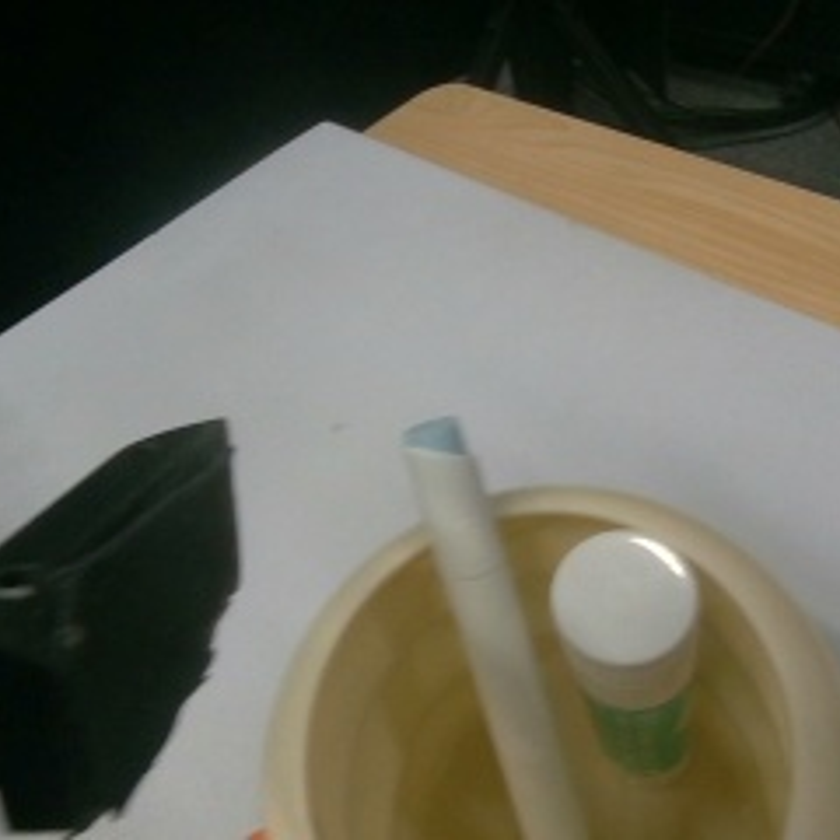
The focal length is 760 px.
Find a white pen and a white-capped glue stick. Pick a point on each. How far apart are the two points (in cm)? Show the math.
White pen: pixel (484, 593), depth ≈ 13.8 cm
White-capped glue stick: pixel (631, 659), depth ≈ 12.5 cm
Difference across the image ≈ 2.6 cm
Depth difference = 13.8 − 12.5 = 1.3 cm
Straight-line distance = √(difference across the image² + depth difference²) = √(2.6² + 1.3²) = 2.9 cm
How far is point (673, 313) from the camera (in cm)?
30.9
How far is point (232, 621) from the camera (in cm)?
25.7
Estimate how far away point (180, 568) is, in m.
0.071
